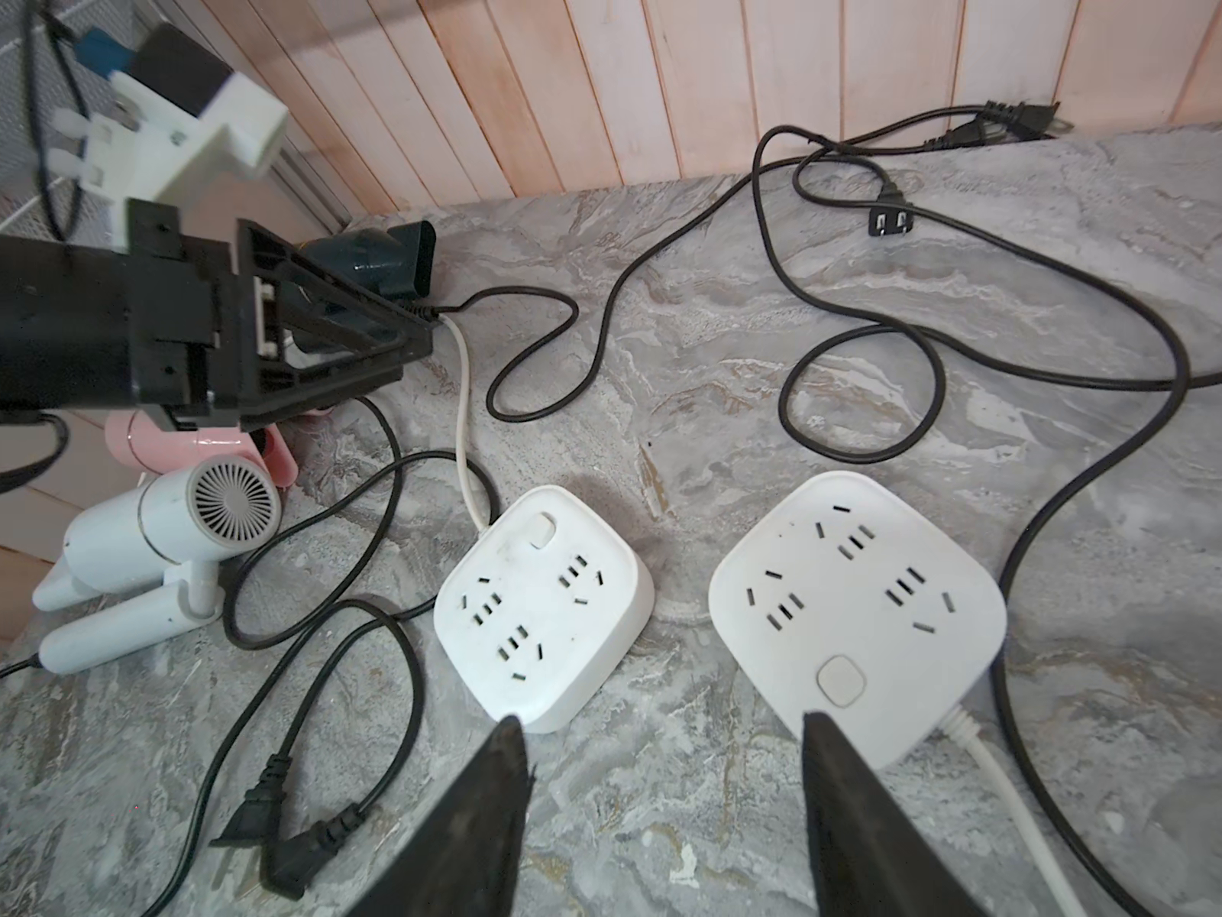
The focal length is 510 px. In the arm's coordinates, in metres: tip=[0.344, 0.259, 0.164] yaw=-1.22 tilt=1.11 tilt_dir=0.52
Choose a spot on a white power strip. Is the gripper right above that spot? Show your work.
White power strip: at (541, 609)
Spot straight below the gripper: (784, 800)
Gap right in the picture ≈ -0.105 m
Gap up in the picture ≈ 0.074 m
Picture right, in the arm's axes = (cos(yaw), sin(yaw)) = (cos(-1.22), sin(-1.22)) = (0.344, -0.939)
Picture up, in the arm's axes = (-sin(yaw), cos(yaw)) = (0.939, 0.344)
Move = gap right × picture right + gap up × picture up = -0.105 × (0.344, -0.939) + 0.074 × (0.939, 0.344) = (0.033, 0.124) m
Target = tip + move = (0.344, 0.259) + (0.033, 0.124) = (0.377, 0.383) m
Length of the move = √(0.033² + 0.124²) = 0.128 m
Lined up (within 0.02 m)? 0.128 ≥ 0.02, so no
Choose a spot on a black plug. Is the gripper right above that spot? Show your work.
Black plug: at (292, 861)
Spot straight below the gripper: (784, 800)
Gap right in the picture ≈ -0.226 m
Gap up in the picture ≈ -0.022 m
Picture right, in the arm's axes = (cos(yaw), sin(yaw)) = (cos(-1.22), sin(-1.22)) = (0.344, -0.939)
Picture up, in the arm's axes = (-sin(yaw), cos(yaw)) = (0.939, 0.344)
Move = gap right × picture right + gap up × picture up = -0.226 × (0.344, -0.939) + (-0.022) × (0.939, 0.344) = (-0.098, 0.205) m
Target = tip + move = (0.344, 0.259) + (-0.098, 0.205) = (0.246, 0.464) m
Length of the move = √((-0.098)² + 0.205²) = 0.227 m
Lined up (within 0.02 m)? 0.227 ≥ 0.02, so no
